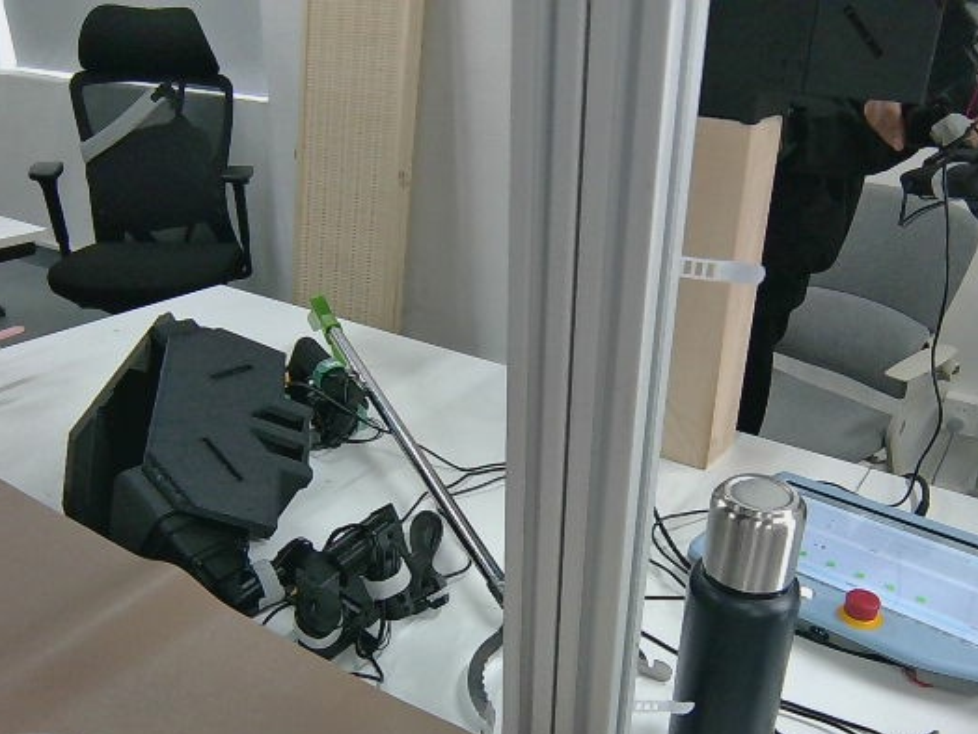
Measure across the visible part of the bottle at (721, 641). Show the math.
True size: about 6.6 cm
Edge pixels: (682, 636), (788, 651)
Apparent size = sqrt((788 - 682)^2 + (651 - 636)^2) = 107 px
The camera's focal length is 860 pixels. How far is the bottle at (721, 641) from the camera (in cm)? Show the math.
Distance from the camera = focal length * true size / apparent size = 860 * 6.6 / 107 = 53.0 cm
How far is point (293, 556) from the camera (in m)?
0.80
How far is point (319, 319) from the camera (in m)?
1.19
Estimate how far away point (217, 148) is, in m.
2.94
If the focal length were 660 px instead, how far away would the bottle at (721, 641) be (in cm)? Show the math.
Distance from the camera = focal length * true size / apparent size = 660 * 6.6 / 107 = 40.7 cm
